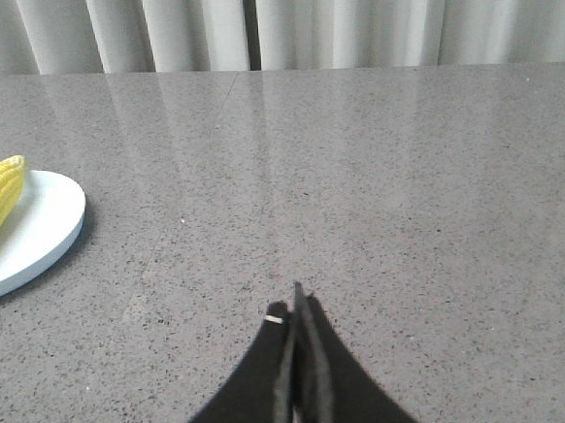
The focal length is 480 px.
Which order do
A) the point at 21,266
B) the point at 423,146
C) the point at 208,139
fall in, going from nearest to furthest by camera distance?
1. the point at 21,266
2. the point at 423,146
3. the point at 208,139

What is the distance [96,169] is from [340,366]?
0.489 metres

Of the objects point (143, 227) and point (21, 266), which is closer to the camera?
point (21, 266)

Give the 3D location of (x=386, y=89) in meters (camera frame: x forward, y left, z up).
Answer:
(0.660, -0.144, 0.169)

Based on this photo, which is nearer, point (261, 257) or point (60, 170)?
point (261, 257)

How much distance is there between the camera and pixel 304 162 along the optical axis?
505 millimetres

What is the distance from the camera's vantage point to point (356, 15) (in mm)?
710

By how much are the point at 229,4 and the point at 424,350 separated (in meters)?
0.594

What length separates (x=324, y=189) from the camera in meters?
0.458

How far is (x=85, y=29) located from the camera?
0.777m

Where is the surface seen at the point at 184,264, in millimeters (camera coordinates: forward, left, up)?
(380, 77, -42)

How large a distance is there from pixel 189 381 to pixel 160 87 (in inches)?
20.73

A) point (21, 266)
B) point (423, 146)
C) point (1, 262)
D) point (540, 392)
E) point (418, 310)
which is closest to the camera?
point (540, 392)

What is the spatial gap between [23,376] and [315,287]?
196 millimetres

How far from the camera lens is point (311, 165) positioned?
499 mm

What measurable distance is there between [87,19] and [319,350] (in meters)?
0.822

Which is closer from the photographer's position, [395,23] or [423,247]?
[423,247]

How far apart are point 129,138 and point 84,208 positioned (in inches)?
5.77

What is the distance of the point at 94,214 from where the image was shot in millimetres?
446

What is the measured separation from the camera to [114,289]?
14.22 inches

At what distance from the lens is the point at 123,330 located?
1.074 feet

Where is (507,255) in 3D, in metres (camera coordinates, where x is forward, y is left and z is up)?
(0.367, -0.172, -0.034)

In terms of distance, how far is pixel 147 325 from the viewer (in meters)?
0.329
